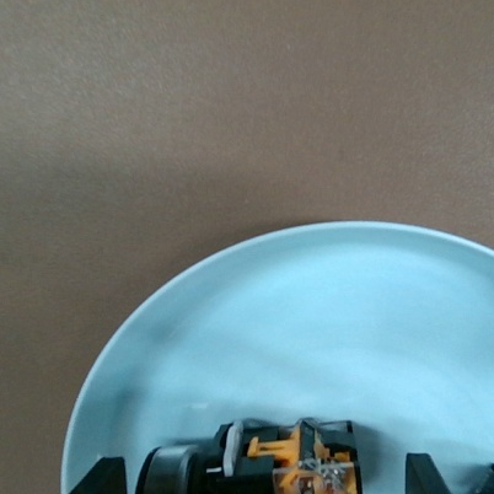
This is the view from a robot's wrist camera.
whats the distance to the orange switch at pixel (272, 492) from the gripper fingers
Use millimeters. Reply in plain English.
Distance from the fingertips to the orange switch at pixel (272, 492): 31 millimetres.
